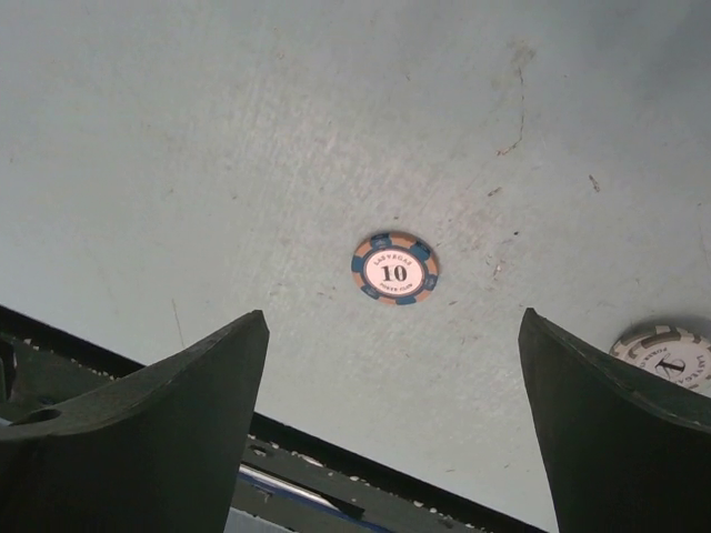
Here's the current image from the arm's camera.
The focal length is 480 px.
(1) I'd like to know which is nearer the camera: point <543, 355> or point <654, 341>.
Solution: point <543, 355>
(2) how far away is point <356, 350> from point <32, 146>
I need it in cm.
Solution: about 17.9 cm
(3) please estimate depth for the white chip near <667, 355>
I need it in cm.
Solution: about 20.6 cm
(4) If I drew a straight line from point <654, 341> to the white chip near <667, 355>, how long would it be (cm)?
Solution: about 1.1 cm
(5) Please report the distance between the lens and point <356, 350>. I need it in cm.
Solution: about 26.4 cm
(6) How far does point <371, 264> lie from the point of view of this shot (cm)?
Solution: about 22.0 cm
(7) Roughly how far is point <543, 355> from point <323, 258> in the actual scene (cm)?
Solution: about 12.8 cm
